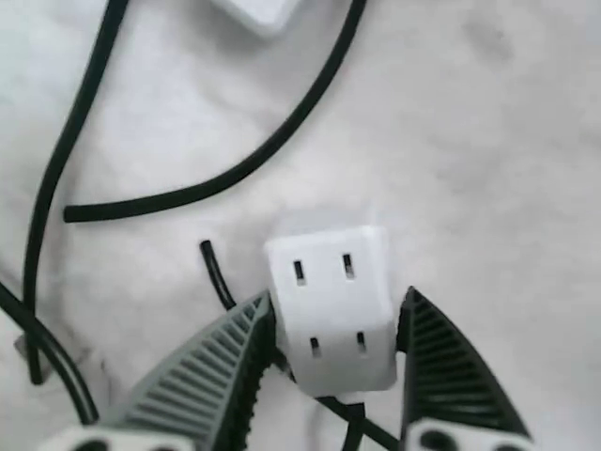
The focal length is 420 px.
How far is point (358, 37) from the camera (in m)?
0.107
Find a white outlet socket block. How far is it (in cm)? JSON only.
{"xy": [326, 254], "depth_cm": 10.0}
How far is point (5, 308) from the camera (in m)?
0.122
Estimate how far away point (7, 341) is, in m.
0.143
